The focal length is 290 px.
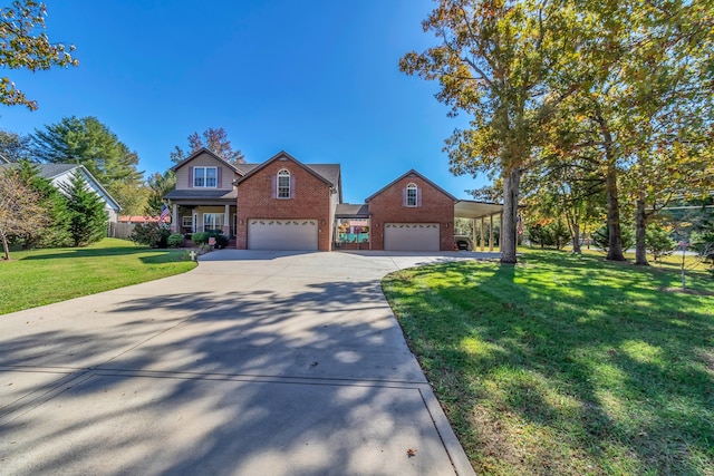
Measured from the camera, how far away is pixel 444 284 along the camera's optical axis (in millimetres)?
7430

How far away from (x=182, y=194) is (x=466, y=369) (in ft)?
73.8

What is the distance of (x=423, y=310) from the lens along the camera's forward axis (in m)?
5.25

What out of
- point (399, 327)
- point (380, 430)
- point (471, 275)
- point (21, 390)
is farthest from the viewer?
point (471, 275)

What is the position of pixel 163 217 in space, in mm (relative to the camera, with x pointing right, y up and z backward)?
(-11897, 1234, -17656)

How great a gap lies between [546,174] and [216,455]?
62.9 ft

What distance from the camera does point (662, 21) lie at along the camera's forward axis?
4.30 meters

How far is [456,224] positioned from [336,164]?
33.6 metres

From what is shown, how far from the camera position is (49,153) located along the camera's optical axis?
37.9 m

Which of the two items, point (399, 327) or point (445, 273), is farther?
point (445, 273)

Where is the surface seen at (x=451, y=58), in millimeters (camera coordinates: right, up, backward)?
(3792, 7225, -11555)

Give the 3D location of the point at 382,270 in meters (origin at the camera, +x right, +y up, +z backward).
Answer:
(0.95, -1.23, -10.89)

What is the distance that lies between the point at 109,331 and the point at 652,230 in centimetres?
2661

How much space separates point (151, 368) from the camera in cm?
303

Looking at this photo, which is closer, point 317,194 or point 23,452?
point 23,452

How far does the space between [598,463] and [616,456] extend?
16 cm

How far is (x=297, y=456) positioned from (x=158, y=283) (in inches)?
296

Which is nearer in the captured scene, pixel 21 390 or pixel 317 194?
pixel 21 390

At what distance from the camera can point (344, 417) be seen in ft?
7.38

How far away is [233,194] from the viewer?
20734 millimetres

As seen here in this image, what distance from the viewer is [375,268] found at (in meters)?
11.4

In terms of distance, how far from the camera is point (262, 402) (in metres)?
2.42

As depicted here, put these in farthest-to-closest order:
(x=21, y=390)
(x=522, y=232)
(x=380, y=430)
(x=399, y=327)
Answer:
1. (x=522, y=232)
2. (x=399, y=327)
3. (x=21, y=390)
4. (x=380, y=430)
